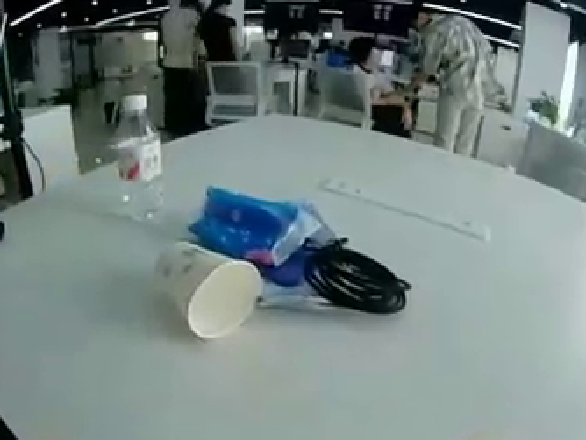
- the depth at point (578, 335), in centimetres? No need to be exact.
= 34
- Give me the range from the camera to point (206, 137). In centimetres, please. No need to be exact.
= 94
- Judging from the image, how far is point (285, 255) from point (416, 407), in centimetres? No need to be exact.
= 21
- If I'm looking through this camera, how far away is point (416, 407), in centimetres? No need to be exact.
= 25
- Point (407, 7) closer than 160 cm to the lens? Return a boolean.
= False
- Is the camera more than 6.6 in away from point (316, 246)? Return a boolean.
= True
